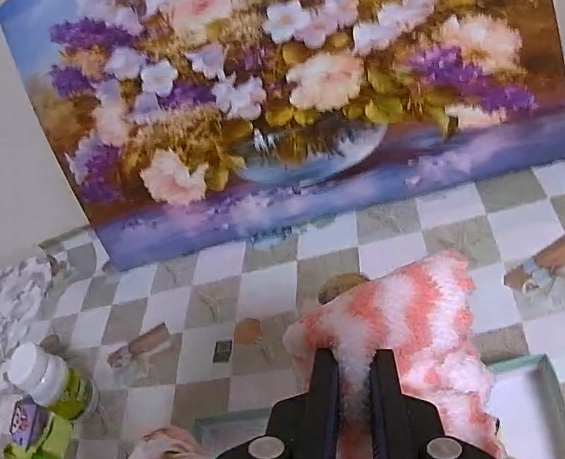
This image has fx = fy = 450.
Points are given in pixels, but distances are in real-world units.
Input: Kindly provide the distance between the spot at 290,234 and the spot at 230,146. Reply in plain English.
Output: The 3D distance between the spot at 290,234 and the spot at 230,146 comes to 12.0 cm.
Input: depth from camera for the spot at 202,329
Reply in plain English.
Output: The spot at 202,329 is at a depth of 46.8 cm.
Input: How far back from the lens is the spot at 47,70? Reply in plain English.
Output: In camera coordinates, the spot at 47,70 has a depth of 46.7 cm.
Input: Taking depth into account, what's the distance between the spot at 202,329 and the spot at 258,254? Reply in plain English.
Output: The distance separating the spot at 202,329 and the spot at 258,254 is roughly 10.6 cm.
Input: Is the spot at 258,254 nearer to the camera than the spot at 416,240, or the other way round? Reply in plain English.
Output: In the depth comparison of the spot at 416,240 and the spot at 258,254, the closer one is the spot at 416,240.
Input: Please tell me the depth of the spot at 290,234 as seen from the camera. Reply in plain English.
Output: The camera is separated from the spot at 290,234 by 50.8 cm.
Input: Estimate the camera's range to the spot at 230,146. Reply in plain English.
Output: The range from the camera to the spot at 230,146 is 47.8 cm.
